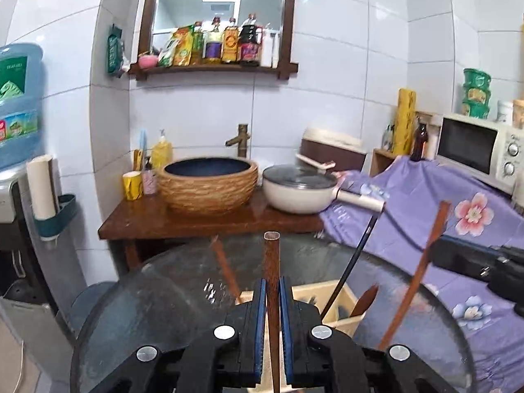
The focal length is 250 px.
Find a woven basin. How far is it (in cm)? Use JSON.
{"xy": [197, 186], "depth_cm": 76.7}
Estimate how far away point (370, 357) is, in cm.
7.0
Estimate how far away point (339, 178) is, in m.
0.997
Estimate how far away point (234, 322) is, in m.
0.092
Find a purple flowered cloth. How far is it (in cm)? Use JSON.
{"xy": [483, 217], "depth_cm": 65.1}
